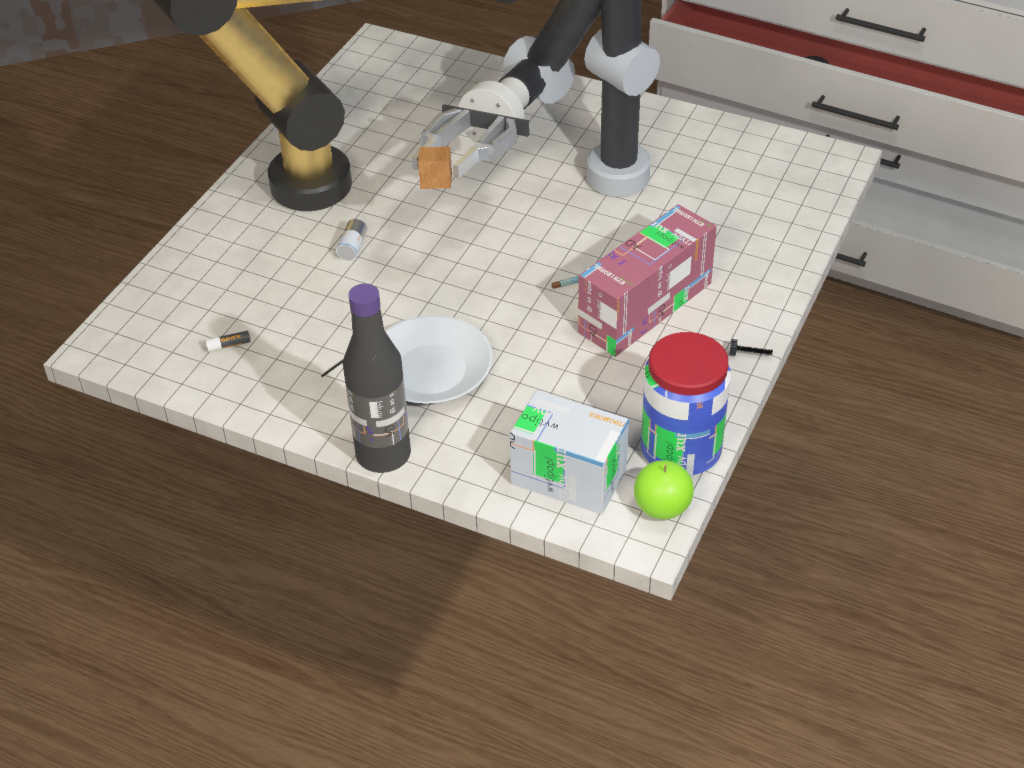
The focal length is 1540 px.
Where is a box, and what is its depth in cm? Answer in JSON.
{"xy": [645, 279], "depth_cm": 171.6}
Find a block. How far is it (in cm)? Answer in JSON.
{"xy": [435, 167], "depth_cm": 171.4}
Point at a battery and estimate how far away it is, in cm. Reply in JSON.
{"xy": [228, 340], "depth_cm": 177.3}
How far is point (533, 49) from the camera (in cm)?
189.1
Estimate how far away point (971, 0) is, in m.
2.68
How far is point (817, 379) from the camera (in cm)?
303.5
